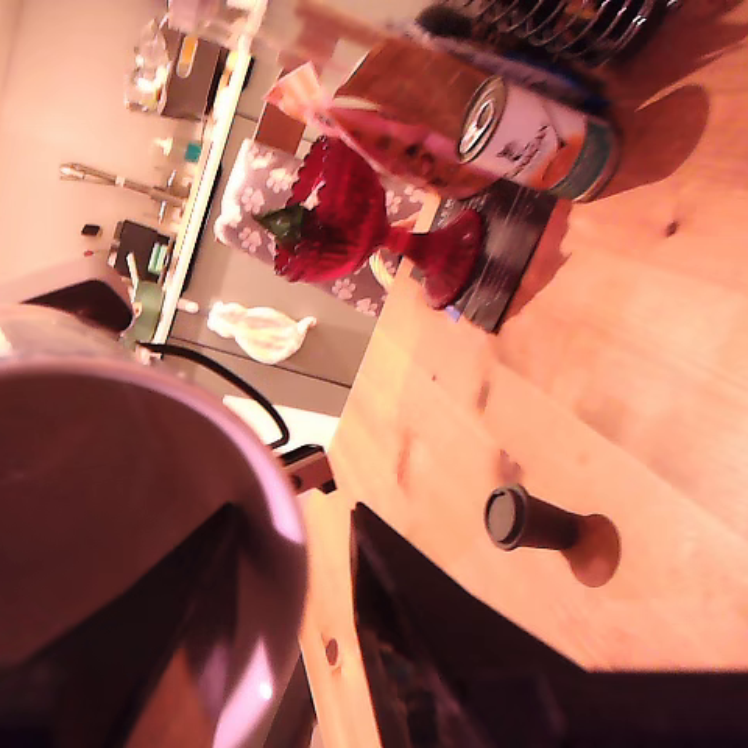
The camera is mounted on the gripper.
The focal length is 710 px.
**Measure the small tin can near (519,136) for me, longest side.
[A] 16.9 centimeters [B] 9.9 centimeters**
[B] 9.9 centimeters

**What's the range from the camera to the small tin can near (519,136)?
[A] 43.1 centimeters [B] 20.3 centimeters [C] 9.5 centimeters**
[A] 43.1 centimeters

